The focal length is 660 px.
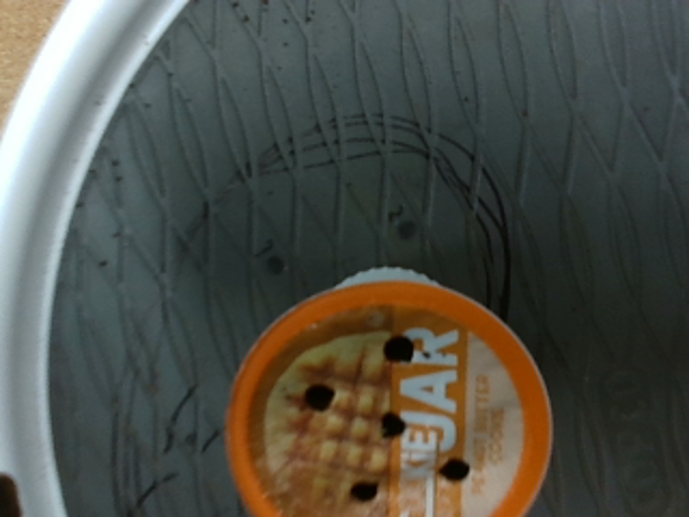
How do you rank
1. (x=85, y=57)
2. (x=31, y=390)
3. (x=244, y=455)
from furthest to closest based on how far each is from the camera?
(x=31, y=390) > (x=85, y=57) > (x=244, y=455)

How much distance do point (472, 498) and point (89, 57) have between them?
111mm

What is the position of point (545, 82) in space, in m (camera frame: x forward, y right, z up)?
(0.135, 0.039, 0.035)

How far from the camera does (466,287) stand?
14.4 cm

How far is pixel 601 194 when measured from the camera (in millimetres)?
137

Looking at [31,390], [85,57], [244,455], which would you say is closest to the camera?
[244,455]

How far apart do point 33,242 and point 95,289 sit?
0.02m

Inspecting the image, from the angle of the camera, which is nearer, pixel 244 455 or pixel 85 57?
pixel 244 455

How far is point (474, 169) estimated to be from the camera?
13.9cm

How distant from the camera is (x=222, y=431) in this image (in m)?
0.15

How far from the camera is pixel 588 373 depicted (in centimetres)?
14.5

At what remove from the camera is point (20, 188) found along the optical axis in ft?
0.45

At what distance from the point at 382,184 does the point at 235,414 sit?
6.0cm

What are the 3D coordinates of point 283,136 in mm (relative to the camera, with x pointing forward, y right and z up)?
(141, -16, 26)

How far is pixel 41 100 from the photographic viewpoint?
0.13m

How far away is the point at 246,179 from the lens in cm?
14.3

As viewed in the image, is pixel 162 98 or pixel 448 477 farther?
pixel 162 98

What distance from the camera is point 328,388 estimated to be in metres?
0.10

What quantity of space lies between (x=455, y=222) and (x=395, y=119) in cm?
2.5

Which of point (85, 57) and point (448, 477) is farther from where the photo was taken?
point (85, 57)

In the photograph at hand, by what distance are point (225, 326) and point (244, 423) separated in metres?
0.05

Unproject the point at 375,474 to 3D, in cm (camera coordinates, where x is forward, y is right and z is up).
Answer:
(10.7, 0.3, -3.5)

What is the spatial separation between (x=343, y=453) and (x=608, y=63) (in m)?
0.09
